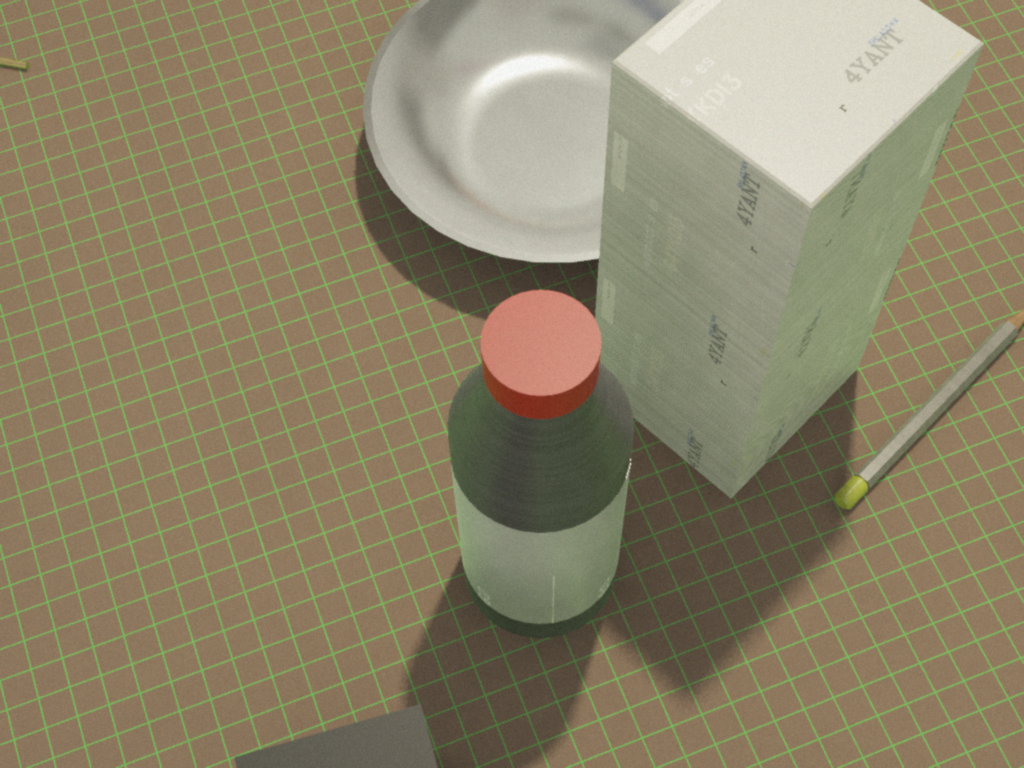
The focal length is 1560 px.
Please give distance of the bottle at pixel (540, 467) from the box at pixel (763, 208). Answer in a sentence. Answer: The 3D distance between the bottle at pixel (540, 467) and the box at pixel (763, 208) comes to 8.8 cm.
what depth is the box at pixel (763, 208) at
Answer in a sentence. Answer: The box at pixel (763, 208) lies at roughly 39.2 cm from the camera.
Hey, which is nearer the camera, the bowl at pixel (503, 118) or the bottle at pixel (540, 467)? Answer in a sentence. Answer: Checking the bowl at pixel (503, 118) against the bottle at pixel (540, 467), the one with less depth is the bottle.
Tell me the distance from the viewpoint to point (824, 51). Answer in a sentence. Answer: As far as I can tell, point (824, 51) is 39.7 cm from the camera.
Farther one, point (939, 85) or point (458, 590)? Answer in a sentence. Answer: Of point (939, 85) and point (458, 590), the one sitting further away is point (458, 590).
How far does point (964, 16) lie from the point of view of this shot? Answer in a sentence. Answer: Point (964, 16) is at a depth of 63.0 cm.
Given 72 cm, is point (291, 531) nearer the camera than that? Answer yes or no. Answer: Yes
What's the z-distance of point (950, 546) from the camera? Answer in a sentence. Answer: In camera coordinates, point (950, 546) has a depth of 52.5 cm.
